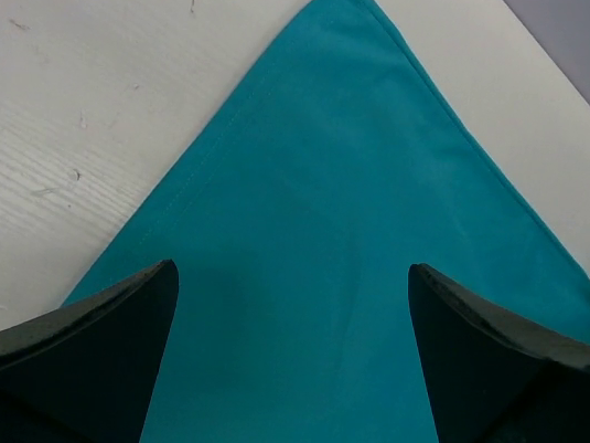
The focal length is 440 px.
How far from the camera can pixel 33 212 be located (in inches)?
8.03

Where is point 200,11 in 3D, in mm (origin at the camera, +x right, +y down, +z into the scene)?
(-53, -117, 242)

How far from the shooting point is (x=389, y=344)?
29.1 cm

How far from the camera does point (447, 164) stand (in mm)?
319

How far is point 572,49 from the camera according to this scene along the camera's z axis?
0.365 meters

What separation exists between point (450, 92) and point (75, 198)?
0.267 metres

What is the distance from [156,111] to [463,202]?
0.748 ft

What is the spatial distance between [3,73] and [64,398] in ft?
0.587

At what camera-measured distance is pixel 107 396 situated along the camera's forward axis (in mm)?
100

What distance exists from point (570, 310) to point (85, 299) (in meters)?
0.415

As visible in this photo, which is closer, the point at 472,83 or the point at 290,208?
the point at 290,208

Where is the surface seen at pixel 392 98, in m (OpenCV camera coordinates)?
(0.067, -0.084, 0.297)

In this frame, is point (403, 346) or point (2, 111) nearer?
point (2, 111)

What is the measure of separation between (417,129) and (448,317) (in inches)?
8.85

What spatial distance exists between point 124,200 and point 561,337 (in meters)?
0.199

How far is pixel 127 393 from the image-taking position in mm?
110

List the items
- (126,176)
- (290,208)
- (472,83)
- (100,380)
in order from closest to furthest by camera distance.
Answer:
(100,380) < (126,176) < (290,208) < (472,83)

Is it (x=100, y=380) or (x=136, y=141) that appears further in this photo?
(x=136, y=141)

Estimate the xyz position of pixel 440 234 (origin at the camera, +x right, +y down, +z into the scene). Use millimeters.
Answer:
(107, 10, 314)

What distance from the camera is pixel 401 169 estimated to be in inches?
11.78

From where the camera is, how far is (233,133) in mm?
247

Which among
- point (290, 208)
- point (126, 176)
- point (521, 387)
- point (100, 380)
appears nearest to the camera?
point (521, 387)

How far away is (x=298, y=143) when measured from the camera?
264mm
